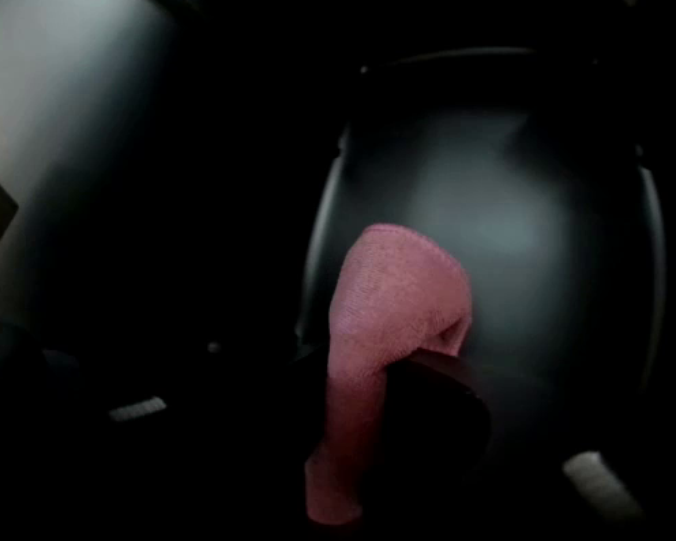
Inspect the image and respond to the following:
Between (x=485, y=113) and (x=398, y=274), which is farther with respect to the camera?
(x=485, y=113)

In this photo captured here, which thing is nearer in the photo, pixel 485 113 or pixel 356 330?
pixel 356 330

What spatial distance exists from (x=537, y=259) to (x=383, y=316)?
0.122 meters

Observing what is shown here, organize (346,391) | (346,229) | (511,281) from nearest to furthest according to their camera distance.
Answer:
(346,391) → (511,281) → (346,229)

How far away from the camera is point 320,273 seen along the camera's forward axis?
0.596ft

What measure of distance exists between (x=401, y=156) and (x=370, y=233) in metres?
0.110

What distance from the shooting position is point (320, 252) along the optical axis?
18.4 cm

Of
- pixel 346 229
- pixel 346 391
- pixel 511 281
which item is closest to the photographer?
pixel 346 391

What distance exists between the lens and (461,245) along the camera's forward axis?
0.434 feet

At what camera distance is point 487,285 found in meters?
0.122

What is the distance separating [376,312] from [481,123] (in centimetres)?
18.4

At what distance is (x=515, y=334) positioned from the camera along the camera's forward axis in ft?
0.360

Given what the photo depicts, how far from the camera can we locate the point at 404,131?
16.1 cm

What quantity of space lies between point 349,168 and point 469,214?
0.118m

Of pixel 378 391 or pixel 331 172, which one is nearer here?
pixel 378 391

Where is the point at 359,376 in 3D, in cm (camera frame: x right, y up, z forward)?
(0.7, -4.0, 7.3)

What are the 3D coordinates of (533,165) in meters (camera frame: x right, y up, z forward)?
(0.150, 0.077, 0.106)

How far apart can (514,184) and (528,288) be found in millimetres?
77

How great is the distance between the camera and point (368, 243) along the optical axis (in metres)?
0.098

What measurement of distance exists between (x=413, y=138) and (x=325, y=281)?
0.503 feet

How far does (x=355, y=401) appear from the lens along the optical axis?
74 mm

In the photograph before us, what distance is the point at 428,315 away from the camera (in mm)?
87

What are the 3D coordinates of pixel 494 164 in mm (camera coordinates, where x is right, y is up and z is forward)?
(122, 81, 122)
